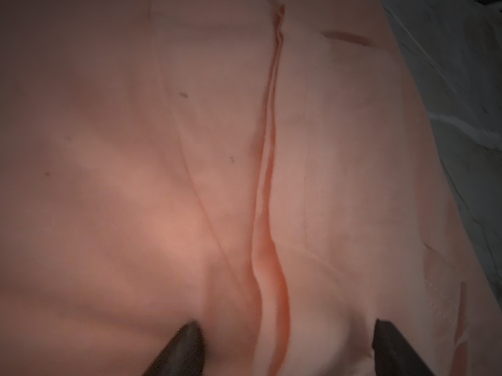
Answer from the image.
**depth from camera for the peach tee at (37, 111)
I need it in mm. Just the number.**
89

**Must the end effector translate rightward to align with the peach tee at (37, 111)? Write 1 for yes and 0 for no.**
0

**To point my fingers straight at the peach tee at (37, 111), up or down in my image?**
up

